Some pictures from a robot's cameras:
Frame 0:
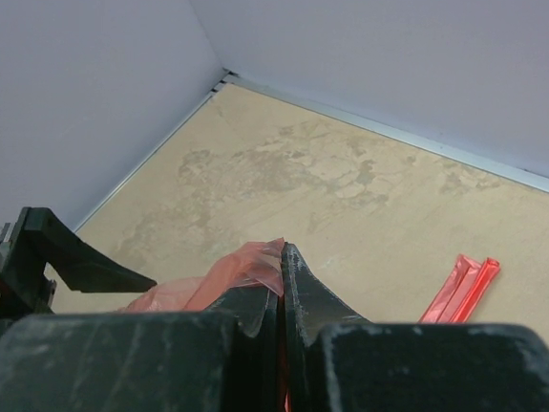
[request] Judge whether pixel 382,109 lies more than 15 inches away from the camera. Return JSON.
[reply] {"estimate": true}
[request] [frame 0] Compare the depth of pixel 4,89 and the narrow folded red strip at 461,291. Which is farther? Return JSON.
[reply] {"estimate": "pixel 4,89"}
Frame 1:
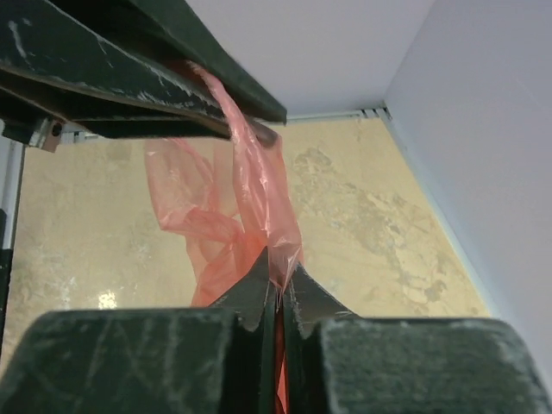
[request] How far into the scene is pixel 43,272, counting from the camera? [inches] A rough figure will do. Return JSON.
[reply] {"estimate_in": 19}
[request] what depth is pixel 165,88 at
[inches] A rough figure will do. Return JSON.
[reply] {"estimate_in": 4}
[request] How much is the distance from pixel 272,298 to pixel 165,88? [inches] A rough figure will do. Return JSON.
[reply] {"estimate_in": 3}
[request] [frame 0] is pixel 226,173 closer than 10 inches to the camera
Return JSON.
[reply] {"estimate": false}
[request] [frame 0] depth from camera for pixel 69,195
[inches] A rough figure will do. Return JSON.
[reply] {"estimate_in": 29}
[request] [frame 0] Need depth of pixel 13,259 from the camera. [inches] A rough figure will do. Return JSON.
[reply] {"estimate_in": 10}
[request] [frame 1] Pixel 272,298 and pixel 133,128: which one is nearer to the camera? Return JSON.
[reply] {"estimate": "pixel 272,298"}
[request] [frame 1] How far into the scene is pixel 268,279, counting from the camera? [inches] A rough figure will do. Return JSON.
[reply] {"estimate_in": 4}
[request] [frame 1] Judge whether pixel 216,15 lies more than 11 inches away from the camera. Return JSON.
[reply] {"estimate": true}
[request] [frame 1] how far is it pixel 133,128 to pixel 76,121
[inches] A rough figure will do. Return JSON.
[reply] {"estimate_in": 1}
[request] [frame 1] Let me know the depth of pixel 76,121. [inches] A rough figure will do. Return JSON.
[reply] {"estimate_in": 5}
